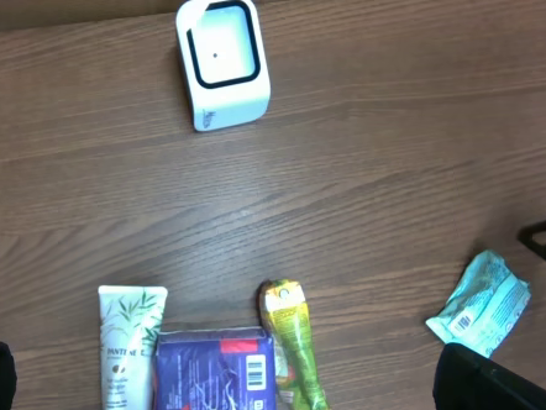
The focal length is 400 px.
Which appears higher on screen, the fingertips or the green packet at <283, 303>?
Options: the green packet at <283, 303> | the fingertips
the green packet at <283, 303>

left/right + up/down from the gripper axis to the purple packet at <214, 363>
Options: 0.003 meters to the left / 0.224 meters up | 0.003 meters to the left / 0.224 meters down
0.003 meters to the left / 0.224 meters down

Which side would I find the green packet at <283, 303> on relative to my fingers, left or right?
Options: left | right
right

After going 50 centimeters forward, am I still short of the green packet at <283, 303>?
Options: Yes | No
No

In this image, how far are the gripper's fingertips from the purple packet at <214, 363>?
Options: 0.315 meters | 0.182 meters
0.315 meters

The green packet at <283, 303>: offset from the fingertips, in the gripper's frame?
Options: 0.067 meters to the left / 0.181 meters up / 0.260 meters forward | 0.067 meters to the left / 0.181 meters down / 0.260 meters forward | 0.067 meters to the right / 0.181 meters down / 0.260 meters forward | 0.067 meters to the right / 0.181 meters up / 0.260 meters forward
0.067 meters to the right / 0.181 meters down / 0.260 meters forward

